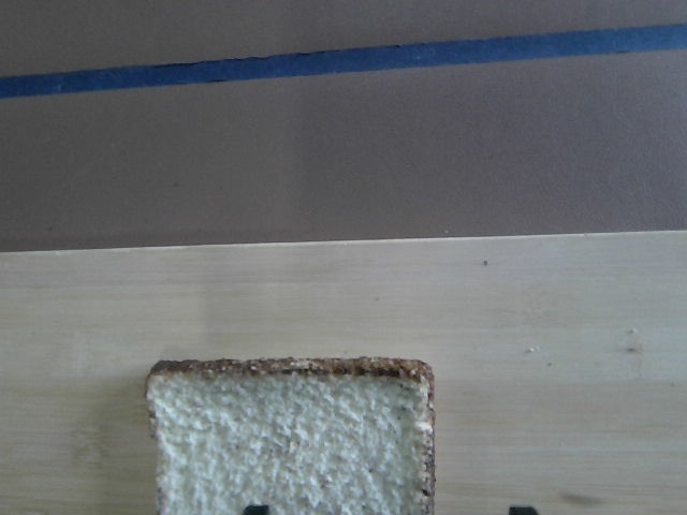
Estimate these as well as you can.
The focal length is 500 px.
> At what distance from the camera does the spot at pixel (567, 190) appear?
Approximately 20.3 centimetres.
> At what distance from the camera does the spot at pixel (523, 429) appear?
Approximately 18.9 centimetres.
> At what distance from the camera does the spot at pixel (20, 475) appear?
Approximately 21.1 centimetres.
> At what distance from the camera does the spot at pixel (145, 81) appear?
Approximately 22.7 centimetres.
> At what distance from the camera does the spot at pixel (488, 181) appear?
Approximately 20.7 centimetres.
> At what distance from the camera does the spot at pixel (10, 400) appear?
Approximately 21.3 centimetres.
